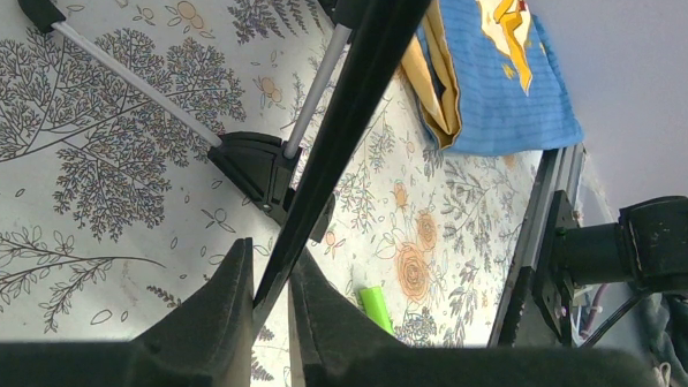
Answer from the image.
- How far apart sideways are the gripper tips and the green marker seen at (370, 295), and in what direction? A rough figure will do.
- right: 6 cm
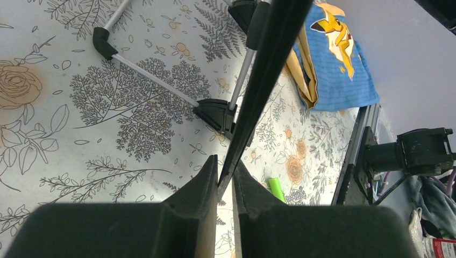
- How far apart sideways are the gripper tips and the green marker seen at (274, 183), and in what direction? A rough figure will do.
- right: 6 cm
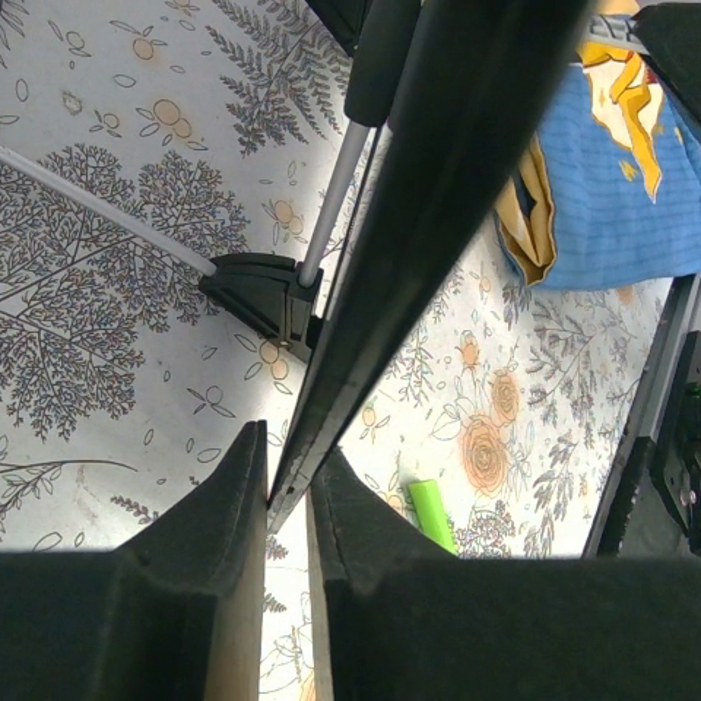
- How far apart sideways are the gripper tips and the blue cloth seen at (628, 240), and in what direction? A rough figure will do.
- right: 26 cm
